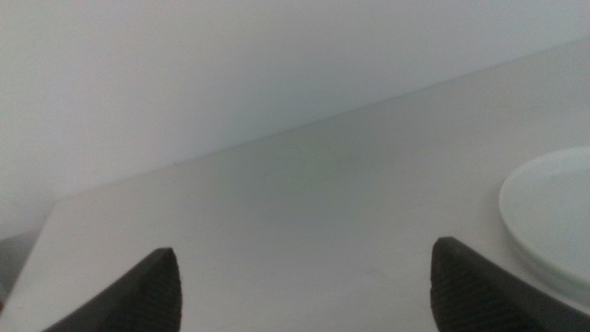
How far into the scene is the white bowl at (x=546, y=188), counting from the camera?
=> 16.3 inches
How far is the white bowl at (x=546, y=188) displaced sideways from the gripper fingers?
=> 9.6 inches to the right
